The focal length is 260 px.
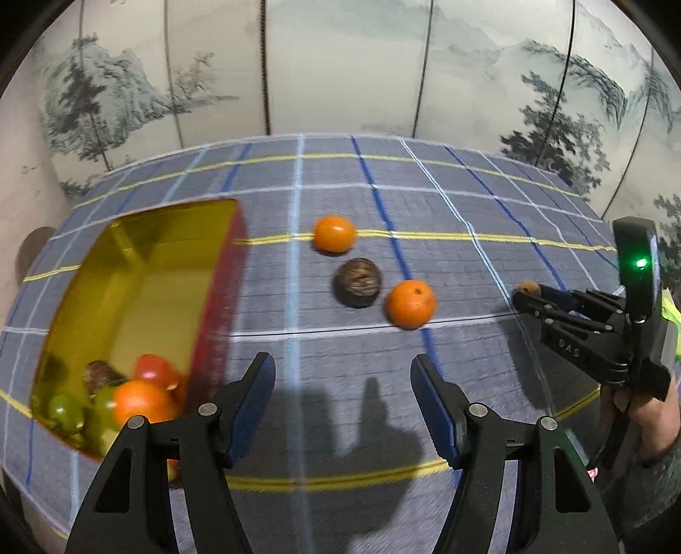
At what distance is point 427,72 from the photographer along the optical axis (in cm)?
58.5

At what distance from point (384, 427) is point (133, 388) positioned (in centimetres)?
15.8

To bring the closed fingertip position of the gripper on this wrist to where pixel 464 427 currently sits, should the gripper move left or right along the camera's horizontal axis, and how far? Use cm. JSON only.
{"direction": "right", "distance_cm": 3.8}

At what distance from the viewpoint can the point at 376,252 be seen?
9.95 inches

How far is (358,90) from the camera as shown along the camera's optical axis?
2.114 ft

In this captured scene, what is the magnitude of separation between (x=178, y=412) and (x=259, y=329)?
0.295 ft

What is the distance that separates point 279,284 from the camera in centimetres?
22.3

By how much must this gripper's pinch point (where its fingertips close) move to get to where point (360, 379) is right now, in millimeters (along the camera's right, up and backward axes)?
(13, -28, -42)

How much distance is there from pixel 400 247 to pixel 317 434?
0.19 m

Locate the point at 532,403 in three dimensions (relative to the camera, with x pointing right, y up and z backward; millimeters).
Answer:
(156, -94, -156)

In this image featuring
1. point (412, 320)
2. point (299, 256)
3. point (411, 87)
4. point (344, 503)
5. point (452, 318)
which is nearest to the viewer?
point (344, 503)

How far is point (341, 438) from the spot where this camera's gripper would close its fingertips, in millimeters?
62

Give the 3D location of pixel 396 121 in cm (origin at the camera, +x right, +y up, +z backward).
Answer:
(18.5, 55.8, -73.2)

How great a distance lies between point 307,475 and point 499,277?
0.25m

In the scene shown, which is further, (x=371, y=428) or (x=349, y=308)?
(x=349, y=308)

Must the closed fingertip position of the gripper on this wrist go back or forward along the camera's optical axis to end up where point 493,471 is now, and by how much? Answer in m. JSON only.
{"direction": "back", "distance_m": 0.085}

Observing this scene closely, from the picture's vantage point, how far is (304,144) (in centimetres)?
43.6

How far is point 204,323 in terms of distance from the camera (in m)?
0.14

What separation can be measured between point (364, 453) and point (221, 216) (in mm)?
240

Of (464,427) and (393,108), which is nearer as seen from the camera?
(464,427)

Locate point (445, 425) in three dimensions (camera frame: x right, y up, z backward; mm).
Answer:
(33, -43, -70)

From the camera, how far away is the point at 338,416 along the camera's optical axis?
15.5 centimetres

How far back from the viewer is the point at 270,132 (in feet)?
2.42

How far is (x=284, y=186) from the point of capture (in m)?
0.33

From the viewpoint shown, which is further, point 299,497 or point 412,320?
point 412,320

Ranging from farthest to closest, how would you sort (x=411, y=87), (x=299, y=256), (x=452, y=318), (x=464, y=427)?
(x=411, y=87) > (x=299, y=256) > (x=452, y=318) > (x=464, y=427)

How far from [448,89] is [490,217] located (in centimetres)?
64.1
